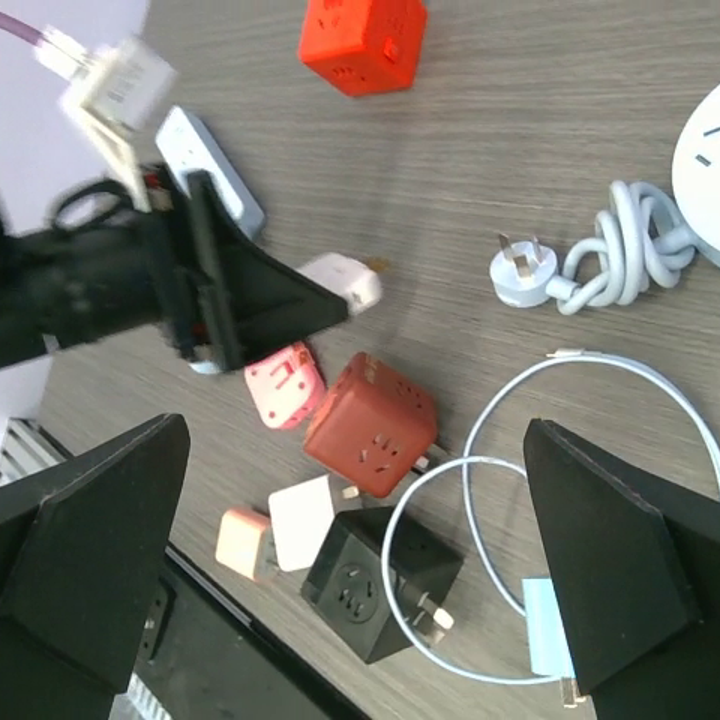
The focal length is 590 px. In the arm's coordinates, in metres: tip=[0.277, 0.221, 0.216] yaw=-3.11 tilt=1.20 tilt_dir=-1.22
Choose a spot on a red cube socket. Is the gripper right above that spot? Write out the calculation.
Red cube socket: at (372, 426)
Going straight down, the gripper lands at: (601, 460)
Gap right in the picture ~ -0.100 m
Gap up in the picture ~ 0.017 m
Picture right, in the arm's axes = (cos(yaw), sin(yaw)) = (cos(-3.11), sin(-3.11)) = (-1.000, -0.032)
Picture up, in the arm's axes = (-sin(yaw), cos(yaw)) = (0.032, -1.000)
Move = gap right * picture right + gap up * picture up = -0.100 * (-1.000, -0.032) + 0.017 * (0.032, -1.000) = (0.101, -0.014) m
New position = tip + move = (0.277, 0.221) + (0.101, -0.014) = (0.378, 0.207) m
Distance to move = sqrt(0.101**2 + (-0.014)**2) = 0.102 m
Lined up (within 0.02 m)? 0.102 >= 0.02, so no
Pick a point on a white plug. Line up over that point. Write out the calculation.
White plug: at (522, 270)
Going straight down, the gripper lands at: (601, 460)
Gap right in the picture ~ -0.025 m
Gap up in the picture ~ 0.100 m
Picture right, in the arm's axes = (cos(yaw), sin(yaw)) = (cos(-3.11), sin(-3.11)) = (-1.000, -0.032)
Picture up, in the arm's axes = (-sin(yaw), cos(yaw)) = (0.032, -1.000)
Move = gap right * picture right + gap up * picture up = -0.025 * (-1.000, -0.032) + 0.100 * (0.032, -1.000) = (0.028, -0.099) m
New position = tip + move = (0.277, 0.221) + (0.028, -0.099) = (0.305, 0.122) m
Distance to move = sqrt(0.028**2 + (-0.099)**2) = 0.103 m
Lined up already (within 0.02 m)? 0.103 >= 0.02, so no
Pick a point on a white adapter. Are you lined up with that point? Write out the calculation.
White adapter: at (303, 510)
Going straight down, the gripper lands at: (601, 460)
Gap right in the picture ~ -0.183 m
Gap up in the picture ~ -0.031 m
Picture right, in the arm's axes = (cos(yaw), sin(yaw)) = (cos(-3.11), sin(-3.11)) = (-1.000, -0.032)
Picture up, in the arm's axes = (-sin(yaw), cos(yaw)) = (0.032, -1.000)
Move = gap right * picture right + gap up * picture up = -0.183 * (-1.000, -0.032) + (-0.031) * (0.032, -1.000) = (0.182, 0.037) m
New position = tip + move = (0.277, 0.221) + (0.182, 0.037) = (0.459, 0.258) m
Distance to move = sqrt(0.182**2 + 0.037**2) = 0.186 m
Lined up (within 0.02 m)? 0.186 >= 0.02, so no
